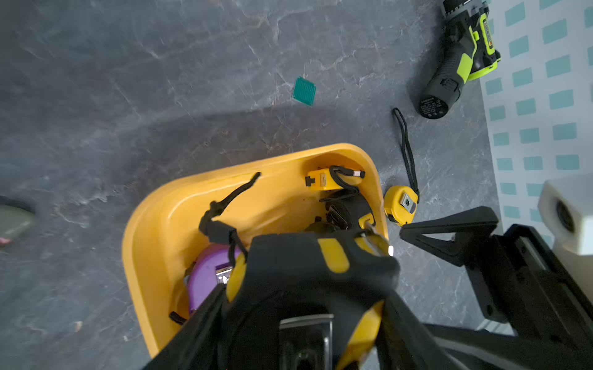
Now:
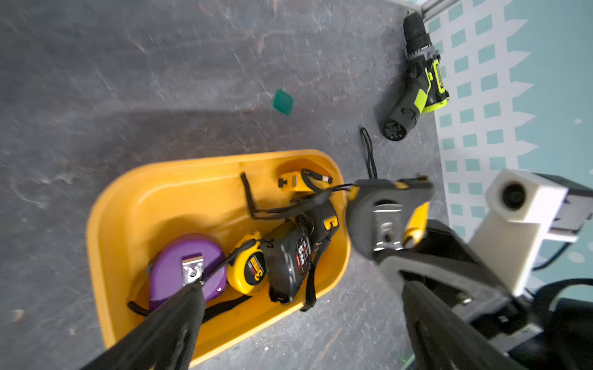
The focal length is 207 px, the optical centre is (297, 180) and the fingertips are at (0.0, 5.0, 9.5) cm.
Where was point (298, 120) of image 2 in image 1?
[322, 109]
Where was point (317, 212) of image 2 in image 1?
[351, 210]
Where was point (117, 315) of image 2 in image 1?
[159, 327]
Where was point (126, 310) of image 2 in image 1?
[169, 321]
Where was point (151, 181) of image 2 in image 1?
[179, 194]
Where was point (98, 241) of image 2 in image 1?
[133, 260]
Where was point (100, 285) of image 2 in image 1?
[139, 301]
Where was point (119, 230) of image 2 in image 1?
[155, 242]
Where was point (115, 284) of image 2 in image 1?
[154, 298]
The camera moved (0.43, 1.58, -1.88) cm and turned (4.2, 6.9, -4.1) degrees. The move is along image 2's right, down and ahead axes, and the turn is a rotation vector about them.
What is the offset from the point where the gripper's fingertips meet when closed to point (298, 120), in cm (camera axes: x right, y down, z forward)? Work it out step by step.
Match in image 1: (322, 109)
Lens distortion: small
Corrected for the turn = (322, 109) rotated by (-4.2, -6.9, 4.1) degrees = (301, 127)
Parallax in y = 127 − 120 = 7 px, too small to triangulate
Depth ≈ 31.3 cm
Right of the camera ≈ 0.0 cm
Down from the camera ≈ -8.5 cm
From the fingertips = (right, down, depth) − fingertips = (0.0, -8.5, 31.3) − (0.0, 5.0, 9.5) = (0.0, -13.5, 21.8) cm
Is that point where the fingertips would close? no
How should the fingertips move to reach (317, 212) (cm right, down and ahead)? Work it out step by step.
Match in image 1: (351, 210)
Lens distortion: small
Corrected for the turn = (351, 210) rotated by (-4.2, -6.9, 4.1) degrees = (323, 228)
Parallax in y = 228 − 212 = 16 px
Pixels from centre = 228 − 180 = 48 px
Depth = (focal length × move down − pixels from centre × move ahead) ÷ parallax = (207 × 1.58 − 48 × (-1.88)) ÷ 16 = (327.06 − (-90.24)) ÷ 16 = 417.3 ÷ 16 = 26.1 cm
Right of the camera ≈ 2.5 cm
Down from the camera ≈ 3.8 cm
From the fingertips = (right, down, depth) − fingertips = (2.5, 3.8, 26.1) − (0.0, 5.0, 9.5) = (2.5, -1.2, 16.6) cm
Is that point where the fingertips would close? no
